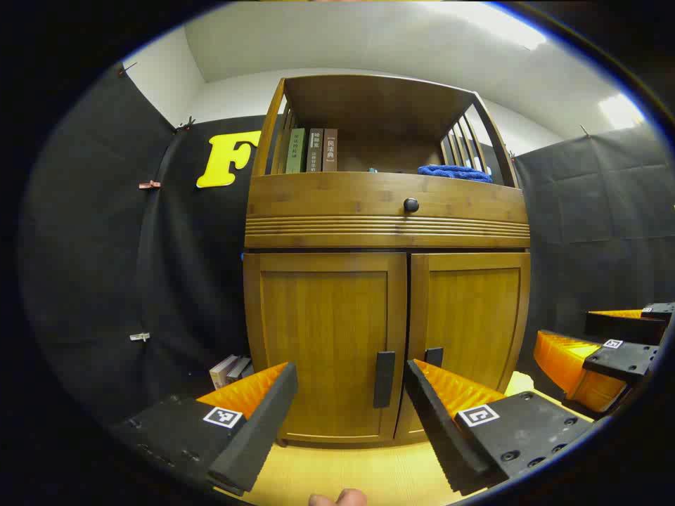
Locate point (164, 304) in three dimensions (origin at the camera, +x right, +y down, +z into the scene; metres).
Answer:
(-0.742, 0.244, 0.729)

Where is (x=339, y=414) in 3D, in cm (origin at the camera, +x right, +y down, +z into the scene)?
(-0.2, 38.7, 35.8)

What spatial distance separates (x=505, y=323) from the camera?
35.4cm

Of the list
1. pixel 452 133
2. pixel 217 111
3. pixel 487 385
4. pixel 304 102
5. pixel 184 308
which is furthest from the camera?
pixel 217 111

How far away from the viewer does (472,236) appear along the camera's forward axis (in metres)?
0.354

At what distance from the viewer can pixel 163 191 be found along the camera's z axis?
0.764 m

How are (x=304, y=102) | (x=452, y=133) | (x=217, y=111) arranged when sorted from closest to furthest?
(x=304, y=102)
(x=452, y=133)
(x=217, y=111)

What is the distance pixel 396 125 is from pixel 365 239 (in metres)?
0.656

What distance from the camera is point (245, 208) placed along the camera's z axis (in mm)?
821

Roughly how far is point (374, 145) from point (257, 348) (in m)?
0.875

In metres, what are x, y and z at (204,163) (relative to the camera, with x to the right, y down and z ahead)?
(-0.609, -0.460, 0.816)

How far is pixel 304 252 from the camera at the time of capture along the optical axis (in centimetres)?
37.4

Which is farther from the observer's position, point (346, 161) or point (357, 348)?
point (346, 161)

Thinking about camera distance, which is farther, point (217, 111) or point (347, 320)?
point (217, 111)

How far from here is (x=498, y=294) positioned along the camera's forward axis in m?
0.359

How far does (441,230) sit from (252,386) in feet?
1.216

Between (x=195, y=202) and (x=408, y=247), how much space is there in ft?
2.876

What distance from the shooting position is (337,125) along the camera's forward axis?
0.740m

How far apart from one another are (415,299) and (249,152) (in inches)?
37.00

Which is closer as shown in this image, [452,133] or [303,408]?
[303,408]

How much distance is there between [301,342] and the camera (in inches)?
14.50

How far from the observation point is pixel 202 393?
2.414 ft

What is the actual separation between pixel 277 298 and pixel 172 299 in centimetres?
71.4
